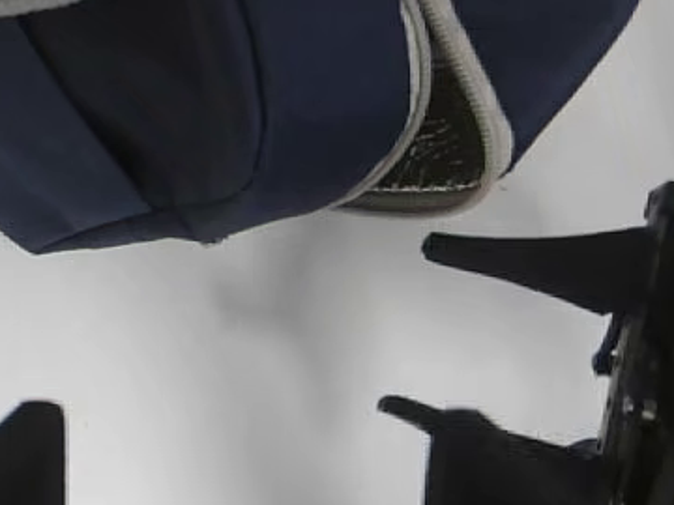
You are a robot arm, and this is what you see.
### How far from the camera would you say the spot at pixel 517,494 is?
96 millimetres from the camera.

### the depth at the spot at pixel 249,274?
It's 407 millimetres away.

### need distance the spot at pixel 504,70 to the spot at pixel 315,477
About 252 millimetres, straight-line.

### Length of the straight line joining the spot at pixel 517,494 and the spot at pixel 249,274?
About 316 millimetres, straight-line.

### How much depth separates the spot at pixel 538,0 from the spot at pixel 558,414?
I'd say 255 millimetres.

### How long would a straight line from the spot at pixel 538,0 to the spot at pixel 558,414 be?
299 millimetres or so.

